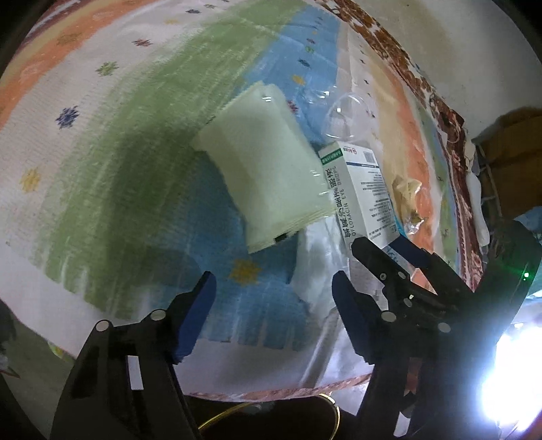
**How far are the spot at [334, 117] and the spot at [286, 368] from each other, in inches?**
About 11.0 inches apart.

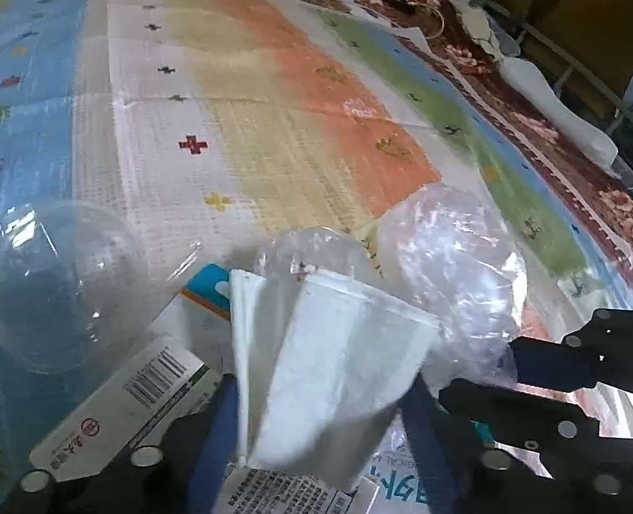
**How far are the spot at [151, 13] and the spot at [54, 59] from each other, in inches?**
About 6.7 inches apart.

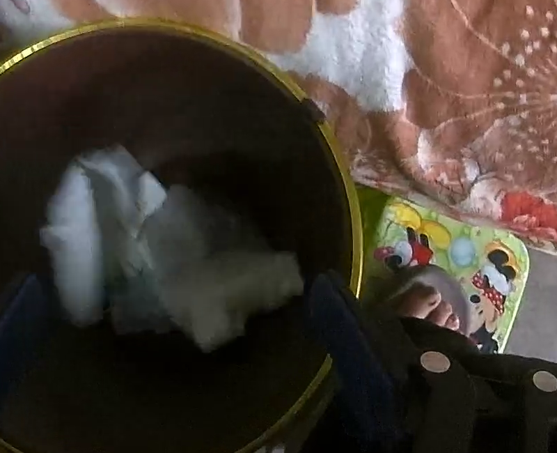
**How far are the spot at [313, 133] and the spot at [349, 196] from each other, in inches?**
About 1.4 inches apart.

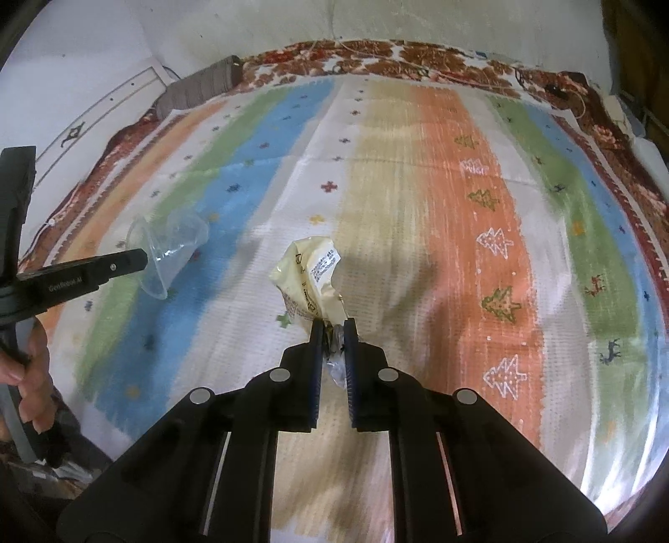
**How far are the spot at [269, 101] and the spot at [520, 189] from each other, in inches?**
About 23.4 inches apart.

